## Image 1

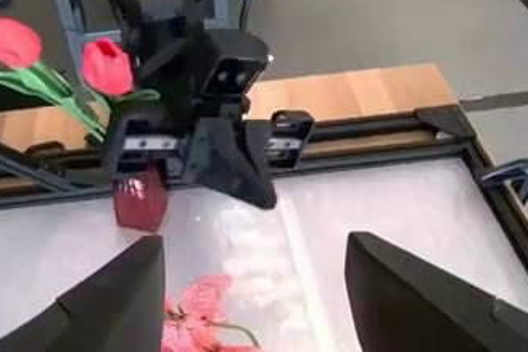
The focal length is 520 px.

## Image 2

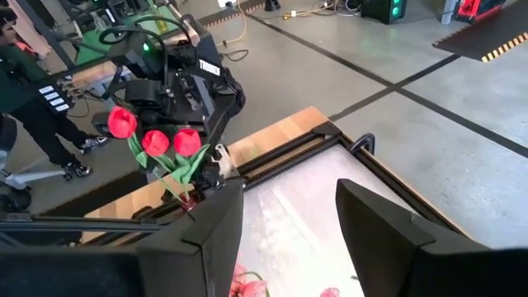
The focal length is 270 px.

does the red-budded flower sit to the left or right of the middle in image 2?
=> Left.
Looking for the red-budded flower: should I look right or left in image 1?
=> Left.
